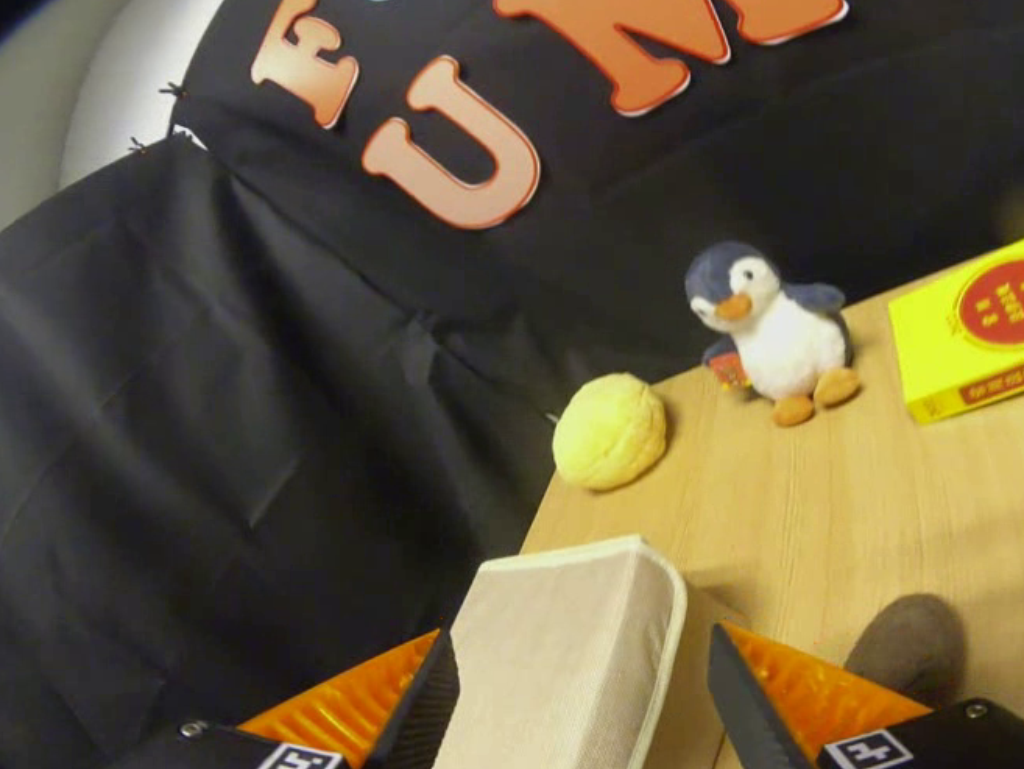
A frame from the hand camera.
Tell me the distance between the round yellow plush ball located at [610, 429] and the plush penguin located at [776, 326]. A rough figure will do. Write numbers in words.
twenty-five centimetres
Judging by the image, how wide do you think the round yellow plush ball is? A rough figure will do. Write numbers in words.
fifteen centimetres
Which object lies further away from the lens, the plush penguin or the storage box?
the plush penguin
